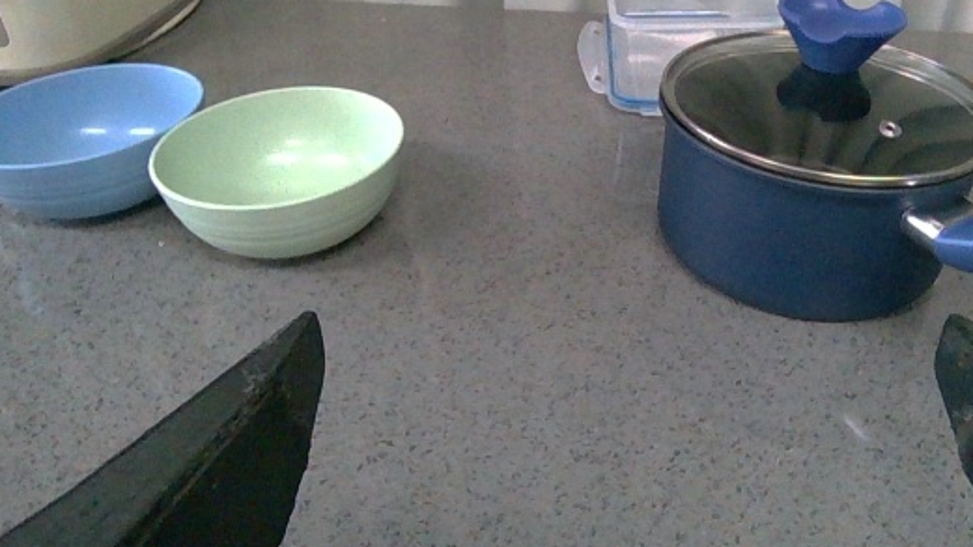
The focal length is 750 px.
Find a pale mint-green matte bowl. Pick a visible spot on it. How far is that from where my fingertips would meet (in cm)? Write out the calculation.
Where the fingertips would meet: pixel (614, 332), depth ≈ 10.0 cm
Pale mint-green matte bowl: pixel (275, 174), depth ≈ 46.6 cm
Forward = object depth - fingertip depth = 46.6 - 10.0 = 36.6 cm
Right of the fingertips ≈ -18.4 cm
Down from the fingertips ≈ -1.7 cm
Distance = sqrt(forward^2 + right^2 + down^2) = sqrt(36.6^2 + (-18.4)^2 + (-1.7)^2) = 41.0 cm
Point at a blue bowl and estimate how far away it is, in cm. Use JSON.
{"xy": [58, 146], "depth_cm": 48.1}
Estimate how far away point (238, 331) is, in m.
0.364
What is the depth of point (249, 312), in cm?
37.6
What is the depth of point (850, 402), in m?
0.328
